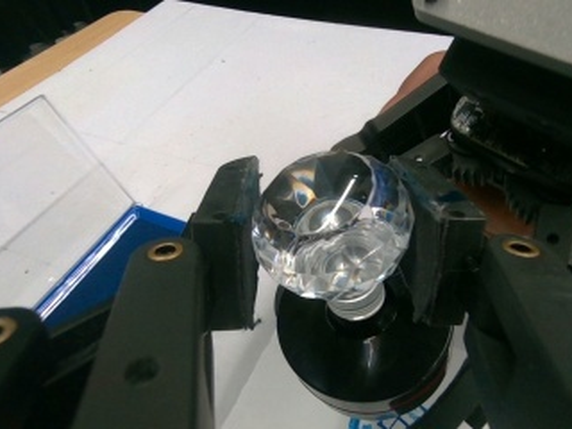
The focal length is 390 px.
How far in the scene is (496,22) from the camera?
94 millimetres

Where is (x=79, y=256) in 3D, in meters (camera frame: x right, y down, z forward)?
(-0.135, 0.028, 0.261)

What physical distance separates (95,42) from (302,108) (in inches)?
12.59

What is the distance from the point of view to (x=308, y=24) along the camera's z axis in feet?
1.552

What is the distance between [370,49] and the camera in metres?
0.425

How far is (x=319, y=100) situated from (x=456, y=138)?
0.242m

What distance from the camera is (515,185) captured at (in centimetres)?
12.5

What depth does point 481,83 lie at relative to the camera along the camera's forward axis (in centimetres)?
11.1

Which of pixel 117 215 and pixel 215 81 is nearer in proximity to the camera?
pixel 117 215

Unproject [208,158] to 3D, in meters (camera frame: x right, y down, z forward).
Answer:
(-0.062, -0.046, 0.318)

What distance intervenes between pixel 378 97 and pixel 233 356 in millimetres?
267

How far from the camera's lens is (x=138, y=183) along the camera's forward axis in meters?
0.304

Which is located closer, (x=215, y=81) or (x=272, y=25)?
(x=215, y=81)

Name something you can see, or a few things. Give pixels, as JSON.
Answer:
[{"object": "clear faceted crystal knob", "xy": [331, 222]}]

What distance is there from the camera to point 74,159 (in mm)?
243

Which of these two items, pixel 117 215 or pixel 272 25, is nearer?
pixel 117 215

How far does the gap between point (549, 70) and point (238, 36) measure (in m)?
0.420

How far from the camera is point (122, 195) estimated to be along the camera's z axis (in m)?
0.296
